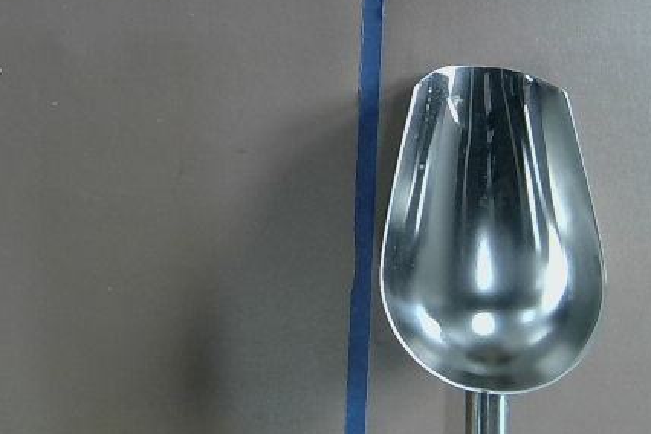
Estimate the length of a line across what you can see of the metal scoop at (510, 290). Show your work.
True size ≈ 9.7 cm
Edge pixels: (381, 290), (602, 290)
Size in pixels = 602 − 381 = 221 px
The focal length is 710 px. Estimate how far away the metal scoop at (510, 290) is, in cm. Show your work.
Depth = focal length × true size ÷ size in pixels = 710 × 9.7 ÷ 221 = 31.2 cm
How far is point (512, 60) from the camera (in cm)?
34.4
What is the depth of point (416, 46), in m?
0.346
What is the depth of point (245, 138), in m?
0.353
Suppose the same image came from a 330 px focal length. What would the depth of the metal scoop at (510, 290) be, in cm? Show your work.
Depth = focal length × true size ÷ size in pixels = 330 × 9.7 ÷ 221 = 14.5 cm
